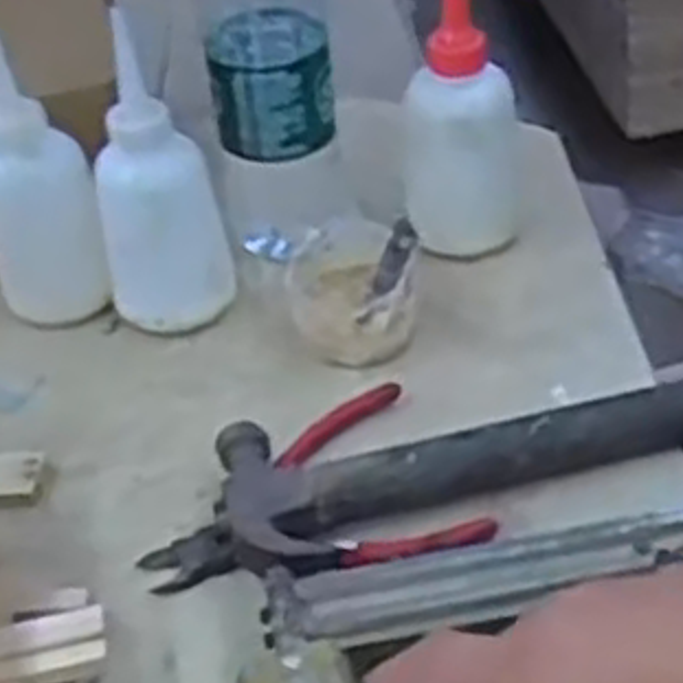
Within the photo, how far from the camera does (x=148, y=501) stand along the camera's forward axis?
669mm

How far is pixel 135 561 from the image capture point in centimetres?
64.7

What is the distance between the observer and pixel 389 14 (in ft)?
3.621

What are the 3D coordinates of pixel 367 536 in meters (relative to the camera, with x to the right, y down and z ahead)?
(0.011, 0.083, 0.616)

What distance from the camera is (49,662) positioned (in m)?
0.551

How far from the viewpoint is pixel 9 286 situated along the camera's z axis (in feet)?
2.525

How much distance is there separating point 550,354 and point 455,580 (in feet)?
0.630

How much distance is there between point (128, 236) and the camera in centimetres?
73.2

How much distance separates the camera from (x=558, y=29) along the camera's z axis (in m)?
2.286

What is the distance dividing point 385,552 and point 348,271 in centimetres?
20.0

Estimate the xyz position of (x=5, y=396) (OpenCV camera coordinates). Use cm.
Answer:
(-16.8, 2.8, 73.5)

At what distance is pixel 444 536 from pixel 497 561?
0.145 ft

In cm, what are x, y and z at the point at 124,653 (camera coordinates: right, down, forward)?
(-8.9, 12.8, 59.6)

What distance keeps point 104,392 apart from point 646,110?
4.574 feet

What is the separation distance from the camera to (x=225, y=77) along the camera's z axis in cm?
73.3

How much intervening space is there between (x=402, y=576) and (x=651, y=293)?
133.2 centimetres

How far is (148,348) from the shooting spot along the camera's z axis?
752mm

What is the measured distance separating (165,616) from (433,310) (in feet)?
0.761
